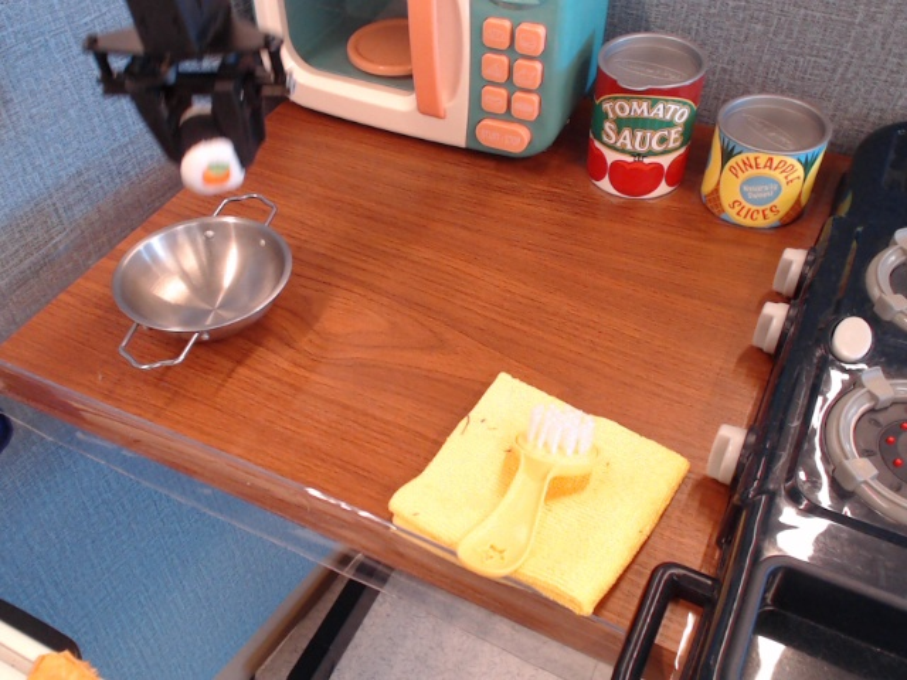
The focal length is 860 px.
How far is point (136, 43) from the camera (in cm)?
41.3
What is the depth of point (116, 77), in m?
0.430
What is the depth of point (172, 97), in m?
0.438
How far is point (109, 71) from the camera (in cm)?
42.9
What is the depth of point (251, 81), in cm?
41.6
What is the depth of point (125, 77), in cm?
42.9
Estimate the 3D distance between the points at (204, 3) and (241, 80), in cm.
3.8
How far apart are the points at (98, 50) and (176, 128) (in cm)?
5.1
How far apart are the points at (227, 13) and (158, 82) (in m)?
0.048
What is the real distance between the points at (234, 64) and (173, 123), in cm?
5.3
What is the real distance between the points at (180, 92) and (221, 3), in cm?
4.8
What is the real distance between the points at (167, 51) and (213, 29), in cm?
2.5
